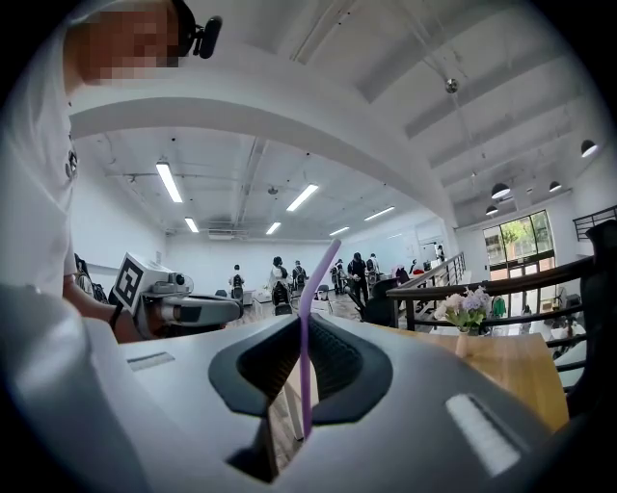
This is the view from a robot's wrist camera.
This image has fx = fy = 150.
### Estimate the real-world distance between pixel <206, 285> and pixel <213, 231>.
2.10m

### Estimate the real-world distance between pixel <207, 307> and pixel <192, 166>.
3.54m

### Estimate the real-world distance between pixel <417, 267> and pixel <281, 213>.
5.46m

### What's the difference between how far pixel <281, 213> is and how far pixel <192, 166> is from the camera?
3.26m

